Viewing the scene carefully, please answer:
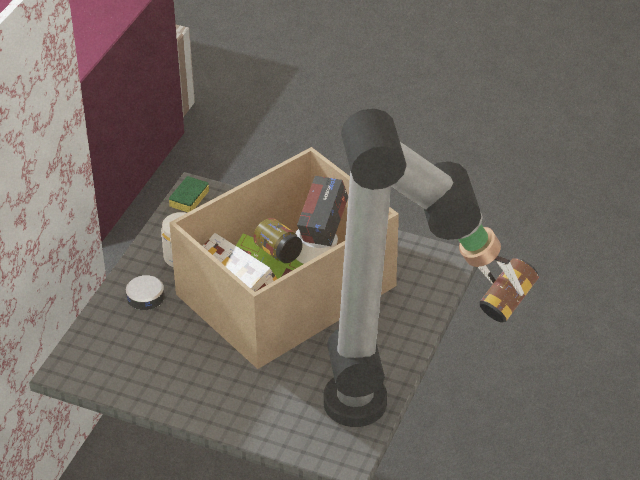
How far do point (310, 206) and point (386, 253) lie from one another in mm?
206

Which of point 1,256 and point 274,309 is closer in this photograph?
point 274,309

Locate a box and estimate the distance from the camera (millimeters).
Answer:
(323, 210), 3540 millimeters

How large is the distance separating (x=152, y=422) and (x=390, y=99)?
2.52 meters

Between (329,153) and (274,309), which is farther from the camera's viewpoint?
(329,153)

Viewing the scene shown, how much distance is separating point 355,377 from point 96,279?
1.26 m

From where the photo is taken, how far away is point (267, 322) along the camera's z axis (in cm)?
345.5

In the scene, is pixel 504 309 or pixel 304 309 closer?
pixel 504 309

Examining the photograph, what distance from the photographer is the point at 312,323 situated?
11.706 ft

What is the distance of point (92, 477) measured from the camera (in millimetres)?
4471

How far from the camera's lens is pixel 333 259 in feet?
11.45

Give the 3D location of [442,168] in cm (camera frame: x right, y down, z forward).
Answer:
(23.2, -13.6, 309.3)

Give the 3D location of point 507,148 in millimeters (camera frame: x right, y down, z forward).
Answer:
(632, -309, 5500)

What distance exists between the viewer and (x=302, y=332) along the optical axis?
3.56 metres

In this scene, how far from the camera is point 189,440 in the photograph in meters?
3.41

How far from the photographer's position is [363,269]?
313.1 centimetres

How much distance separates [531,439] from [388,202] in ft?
5.59

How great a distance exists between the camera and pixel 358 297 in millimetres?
3181
